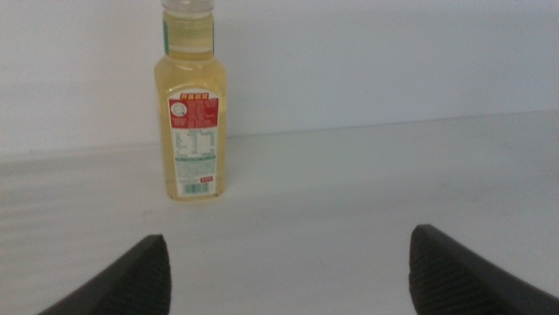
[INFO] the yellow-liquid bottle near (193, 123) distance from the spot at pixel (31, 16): 19.2 centimetres
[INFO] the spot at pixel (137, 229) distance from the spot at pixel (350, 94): 32.1 centimetres
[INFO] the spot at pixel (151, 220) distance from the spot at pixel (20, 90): 19.5 centimetres
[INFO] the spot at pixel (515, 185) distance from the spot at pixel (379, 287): 28.2 centimetres
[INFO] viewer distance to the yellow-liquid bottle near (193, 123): 35.3 centimetres
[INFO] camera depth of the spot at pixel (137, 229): 38.5 centimetres
